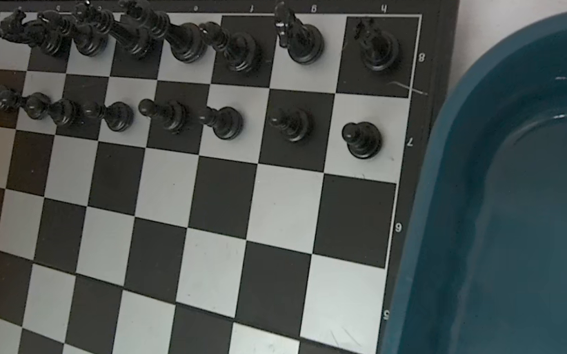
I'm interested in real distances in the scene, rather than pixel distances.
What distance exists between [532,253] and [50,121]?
0.279 meters

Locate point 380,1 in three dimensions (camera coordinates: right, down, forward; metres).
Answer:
(0.046, -0.076, 0.210)

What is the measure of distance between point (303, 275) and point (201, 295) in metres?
0.057

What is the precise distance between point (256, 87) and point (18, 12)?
17.9 cm

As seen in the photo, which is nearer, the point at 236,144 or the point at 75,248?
the point at 236,144

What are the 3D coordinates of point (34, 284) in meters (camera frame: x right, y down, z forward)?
(-0.143, 0.059, 0.295)

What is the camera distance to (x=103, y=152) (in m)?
0.280

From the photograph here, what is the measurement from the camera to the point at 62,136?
0.975 feet

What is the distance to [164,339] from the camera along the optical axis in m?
0.247

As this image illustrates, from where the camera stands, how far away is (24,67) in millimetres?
321

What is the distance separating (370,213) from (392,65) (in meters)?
0.063

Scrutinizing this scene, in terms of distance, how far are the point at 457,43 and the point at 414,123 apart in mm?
47

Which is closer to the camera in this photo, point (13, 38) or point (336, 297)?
point (336, 297)

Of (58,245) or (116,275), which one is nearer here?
(116,275)

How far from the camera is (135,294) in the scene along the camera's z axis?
259mm

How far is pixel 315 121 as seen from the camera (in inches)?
8.65

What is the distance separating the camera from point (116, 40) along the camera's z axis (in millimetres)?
286

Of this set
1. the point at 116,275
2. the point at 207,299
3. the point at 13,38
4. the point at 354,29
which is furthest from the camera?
the point at 13,38

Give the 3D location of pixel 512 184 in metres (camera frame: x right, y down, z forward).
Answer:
(0.100, 0.003, 0.189)

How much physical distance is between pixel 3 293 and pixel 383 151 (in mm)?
249

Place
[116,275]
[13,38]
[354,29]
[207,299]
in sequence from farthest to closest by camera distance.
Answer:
1. [13,38]
2. [116,275]
3. [207,299]
4. [354,29]

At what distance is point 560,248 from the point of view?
0.178 meters

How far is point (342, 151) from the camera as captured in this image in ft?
0.696
